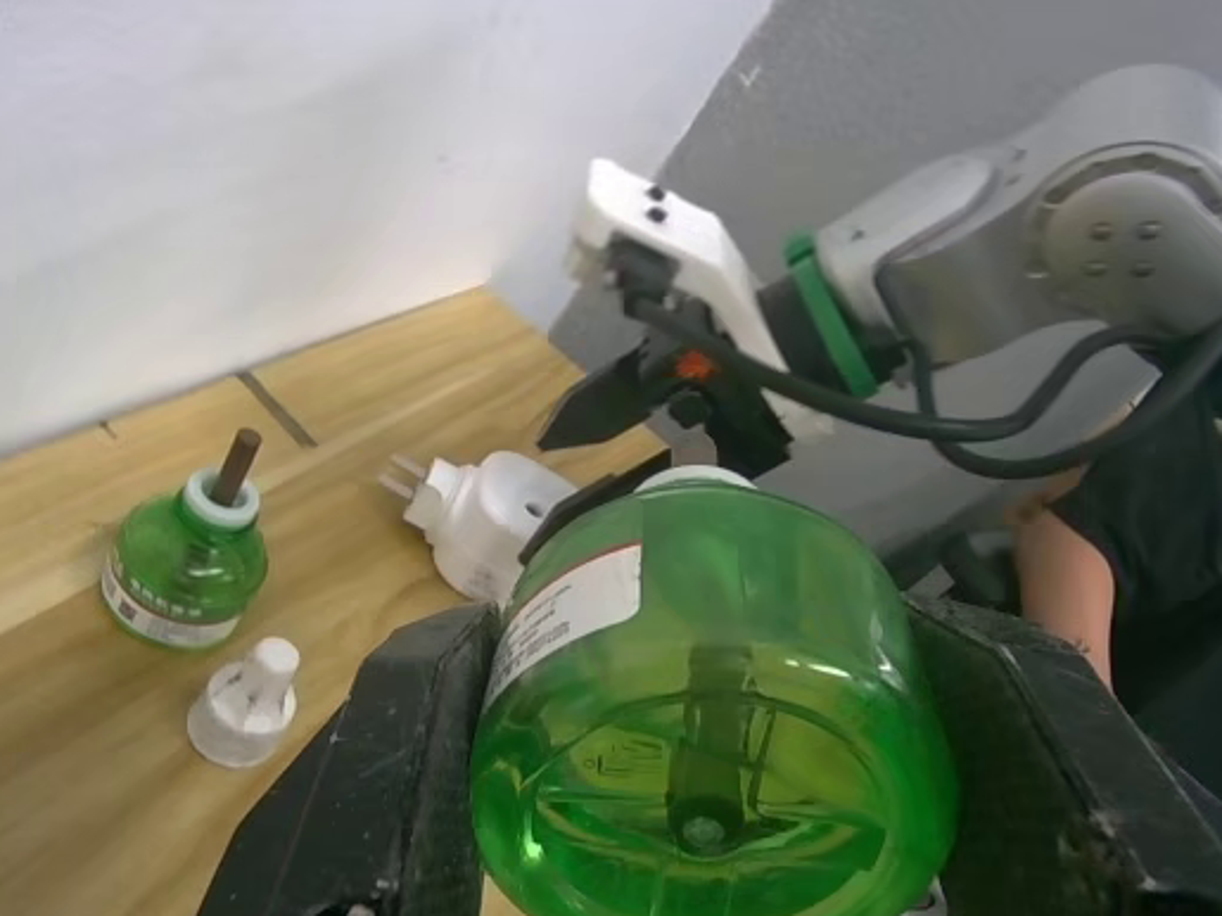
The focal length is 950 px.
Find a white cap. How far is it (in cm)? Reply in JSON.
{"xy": [240, 715], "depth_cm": 26.8}
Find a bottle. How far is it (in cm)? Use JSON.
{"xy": [715, 786], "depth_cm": 8.0}
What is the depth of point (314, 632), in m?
0.33
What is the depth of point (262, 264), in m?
0.35
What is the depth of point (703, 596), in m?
0.08
